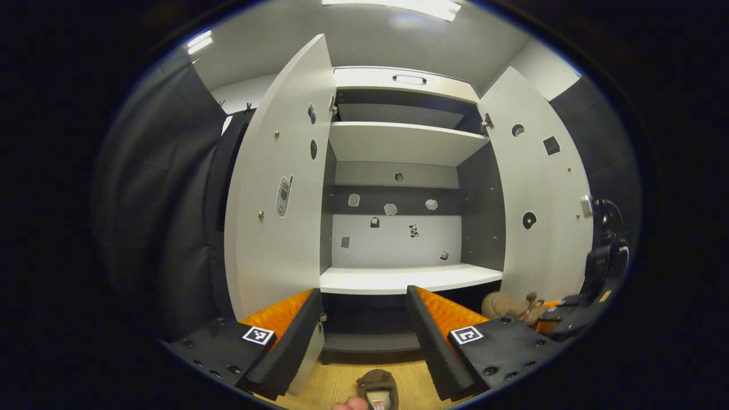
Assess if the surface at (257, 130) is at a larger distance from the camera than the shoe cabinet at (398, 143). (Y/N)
N
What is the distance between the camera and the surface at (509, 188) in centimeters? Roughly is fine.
39
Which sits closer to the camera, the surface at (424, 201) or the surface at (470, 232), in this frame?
surface at (470, 232)
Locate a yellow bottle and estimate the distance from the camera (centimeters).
not in frame
